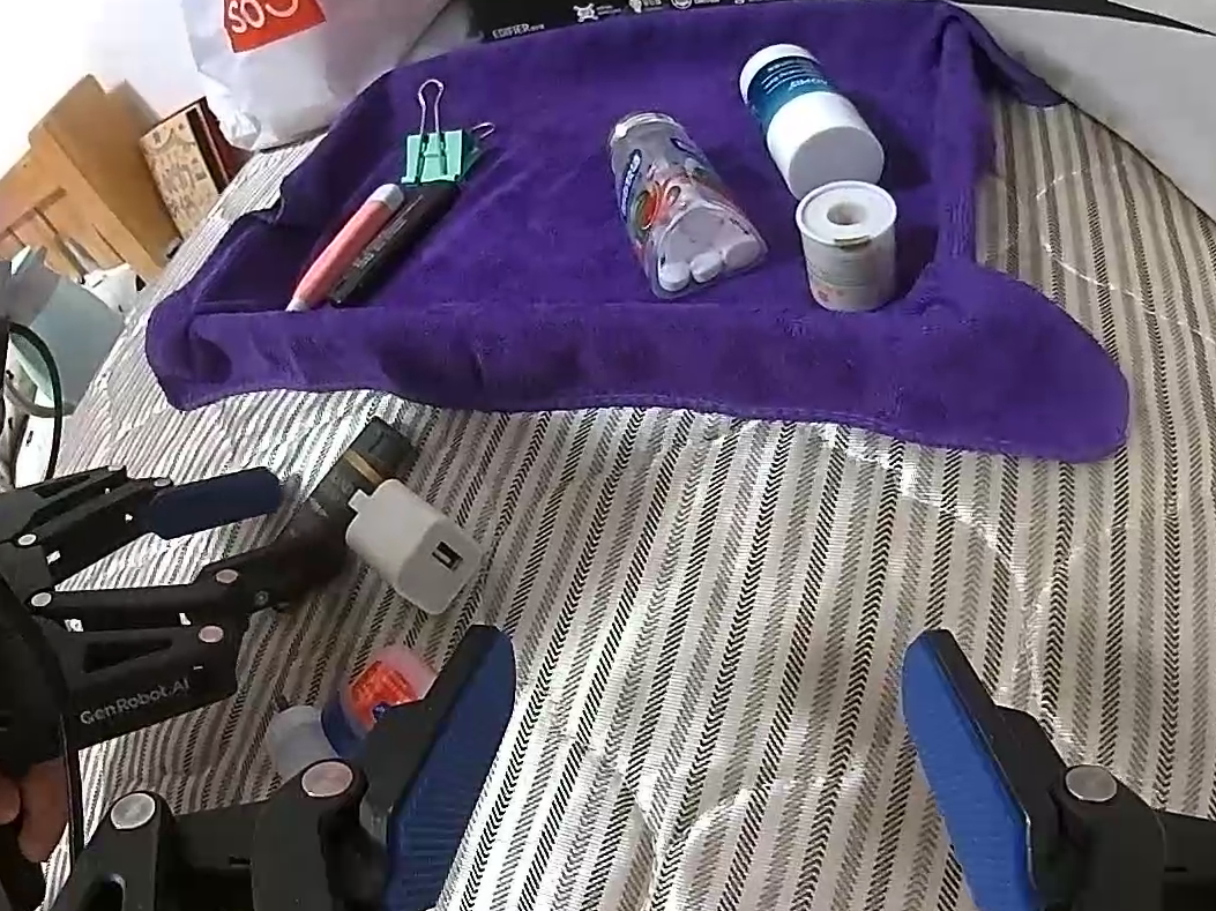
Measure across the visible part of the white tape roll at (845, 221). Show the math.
Actual size ≈ 2.6 cm
Edge pixels: (803, 246), (894, 246)
Size in pixels = 894 − 803 = 91 px
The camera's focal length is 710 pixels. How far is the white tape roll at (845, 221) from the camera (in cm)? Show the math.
Distance from the camera = focal length × actual size ÷ size in pixels = 710 × 2.6 ÷ 91 = 20.3 cm
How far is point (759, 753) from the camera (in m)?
0.158
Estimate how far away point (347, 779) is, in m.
0.071
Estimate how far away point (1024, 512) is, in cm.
17.3
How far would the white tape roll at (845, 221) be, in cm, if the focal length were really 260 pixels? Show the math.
Distance from the camera = focal length × actual size ÷ size in pixels = 260 × 2.6 ÷ 91 = 7.4 cm
